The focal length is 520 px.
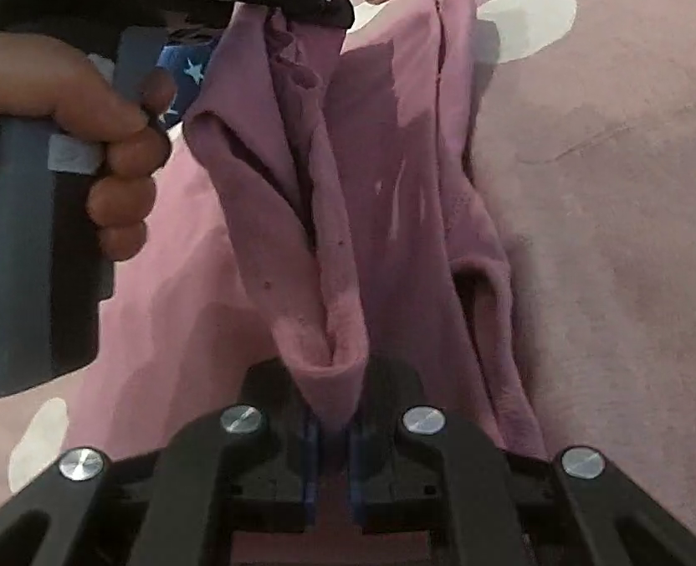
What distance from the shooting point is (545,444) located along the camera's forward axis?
11.2cm

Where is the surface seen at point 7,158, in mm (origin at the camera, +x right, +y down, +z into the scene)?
(-88, -29, 109)

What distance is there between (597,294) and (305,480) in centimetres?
8.8

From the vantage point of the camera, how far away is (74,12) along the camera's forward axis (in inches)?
4.36

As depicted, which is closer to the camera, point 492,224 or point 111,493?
point 111,493

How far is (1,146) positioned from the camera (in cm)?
10.9

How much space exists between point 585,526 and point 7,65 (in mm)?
154

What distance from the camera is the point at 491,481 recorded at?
75 mm

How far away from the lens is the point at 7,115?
10.9 centimetres

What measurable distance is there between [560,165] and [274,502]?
13.0 cm

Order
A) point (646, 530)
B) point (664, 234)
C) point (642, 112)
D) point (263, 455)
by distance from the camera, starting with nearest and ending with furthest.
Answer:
point (646, 530) < point (263, 455) < point (664, 234) < point (642, 112)

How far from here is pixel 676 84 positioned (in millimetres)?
134

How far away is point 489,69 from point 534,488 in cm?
17.4

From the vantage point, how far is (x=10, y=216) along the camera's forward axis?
11.1 cm

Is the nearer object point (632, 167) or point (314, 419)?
point (314, 419)

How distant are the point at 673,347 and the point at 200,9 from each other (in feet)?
0.534

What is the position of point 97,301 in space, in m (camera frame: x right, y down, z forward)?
(-0.071, 0.008, 0.135)

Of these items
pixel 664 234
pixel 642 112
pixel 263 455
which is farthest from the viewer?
pixel 642 112

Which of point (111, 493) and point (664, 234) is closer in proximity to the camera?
point (111, 493)

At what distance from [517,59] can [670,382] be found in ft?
0.480

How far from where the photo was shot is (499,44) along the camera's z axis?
8.06 inches

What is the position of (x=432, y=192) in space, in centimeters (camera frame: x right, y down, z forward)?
(2.7, -2.8, 16.0)

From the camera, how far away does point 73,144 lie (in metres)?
0.123
